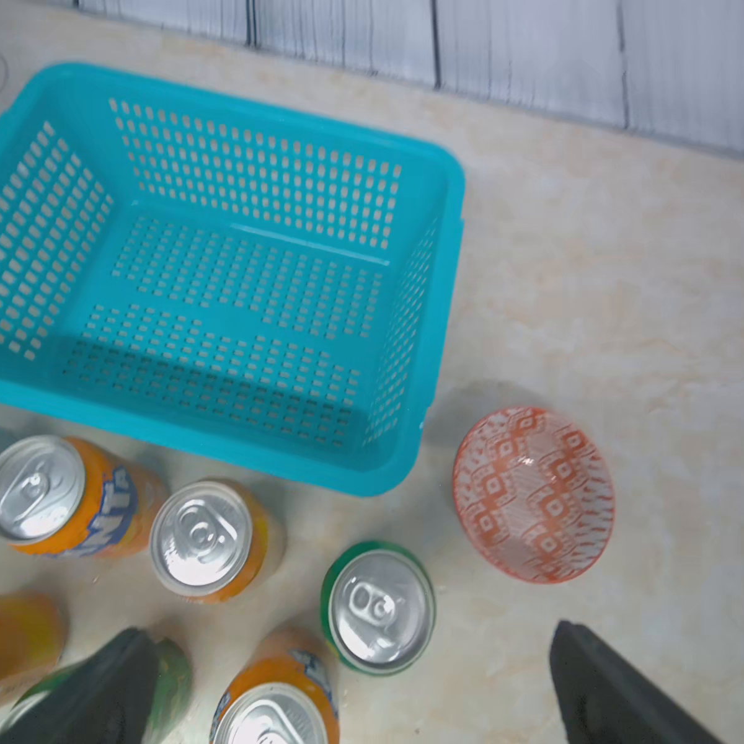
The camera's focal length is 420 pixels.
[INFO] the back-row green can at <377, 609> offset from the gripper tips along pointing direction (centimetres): 8.5
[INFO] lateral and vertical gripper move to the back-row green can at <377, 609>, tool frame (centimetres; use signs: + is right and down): +1.0, +10.1
